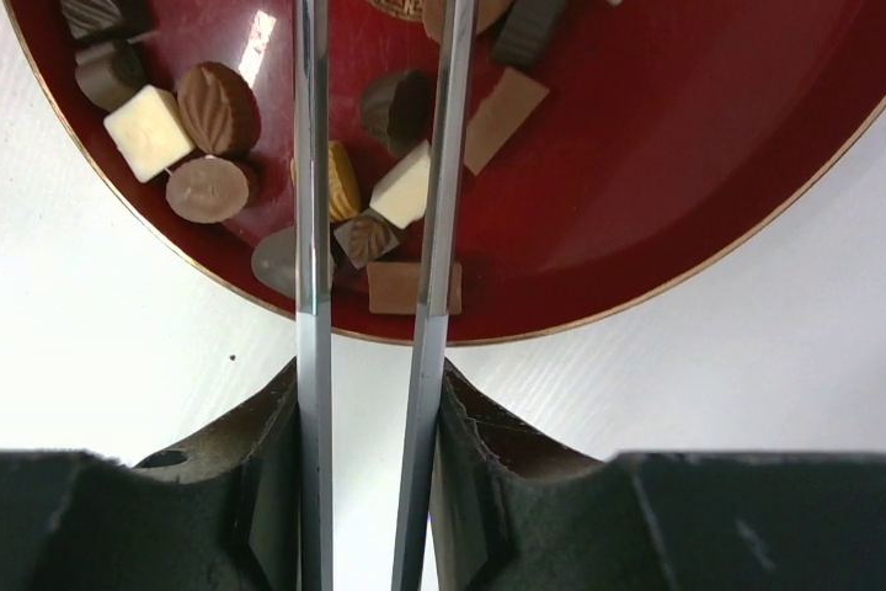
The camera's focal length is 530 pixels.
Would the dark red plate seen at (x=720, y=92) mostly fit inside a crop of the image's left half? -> no
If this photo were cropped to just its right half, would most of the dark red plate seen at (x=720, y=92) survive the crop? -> yes
